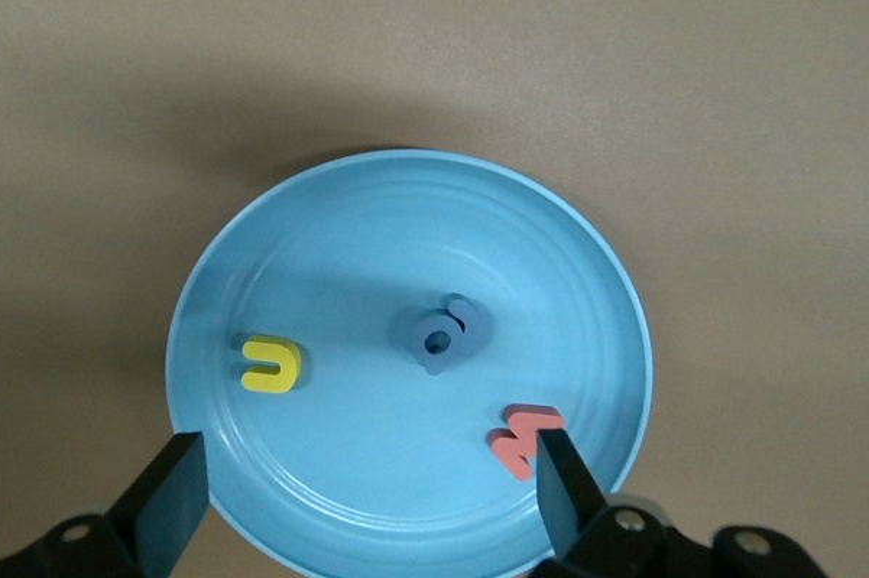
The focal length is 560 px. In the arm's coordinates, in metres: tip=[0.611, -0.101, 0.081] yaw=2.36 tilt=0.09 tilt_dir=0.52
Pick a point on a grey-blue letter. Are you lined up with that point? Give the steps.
Grey-blue letter: pixel (446, 334)
Going straight down, the gripper lands at: (386, 334)
Offset right in the picture ≈ 0.025 m
Offset up in the picture ≈ 0.000 m
Picture right, in the arm's axes = (cos(yaw), sin(yaw)) = (cos(2.36), sin(2.36)) = (-0.710, 0.704)
Picture up, in the arm's axes = (-sin(yaw), cos(yaw)) = (-0.704, -0.710)
Move = offset right × picture right + offset up × picture up = 0.025 × (-0.710, 0.704) + 0.000 × (-0.704, -0.710) = (-0.018, 0.018) m
Goal = tip + move = (0.611, -0.101) + (-0.018, 0.018) = (0.593, -0.083) m
Distance to move = √((-0.018)² + 0.018²) = 0.025 m
Lined up (within 0.02 m)? 0.025 ≥ 0.02, so no
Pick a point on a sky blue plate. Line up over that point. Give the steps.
Sky blue plate: pixel (407, 218)
Going straight down, the gripper lands at: (386, 334)
Offset right in the picture ≈ 0.009 m
Offset up in the picture ≈ 0.050 m
Picture right, in the arm's axes = (cos(yaw), sin(yaw)) = (cos(2.36), sin(2.36)) = (-0.710, 0.704)
Picture up, in the arm's axes = (-sin(yaw), cos(yaw)) = (-0.704, -0.710)
Move = offset right × picture right + offset up × picture up = 0.009 × (-0.710, 0.704) + 0.050 × (-0.704, -0.710) = (-0.042, -0.029) m
Goal = tip + move = (0.611, -0.101) + (-0.042, -0.029) = (0.569, -0.130) m
Distance to move = √((-0.042)² + (-0.029)²) = 0.051 m
Lined up before moving (within 0.02 m)? 0.051 ≥ 0.02, so no
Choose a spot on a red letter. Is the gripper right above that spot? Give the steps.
Red letter: pixel (525, 435)
Going straight down, the gripper lands at: (386, 334)
Offset right in the picture ≈ 0.061 m
Offset up in the picture ≈ -0.047 m
Picture right, in the arm's axes = (cos(yaw), sin(yaw)) = (cos(2.36), sin(2.36)) = (-0.710, 0.704)
Picture up, in the arm's axes = (-sin(yaw), cos(yaw)) = (-0.704, -0.710)
Move = offset right × picture right + offset up × picture up = 0.061 × (-0.710, 0.704) + (-0.047) × (-0.704, -0.710) = (-0.010, 0.076) m
Goal = tip + move = (0.611, -0.101) + (-0.010, 0.076) = (0.601, -0.025) m
Distance to move = √((-0.010)² + 0.076²) = 0.077 m
Lined up (within 0.02 m)? 0.077 ≥ 0.02, so no
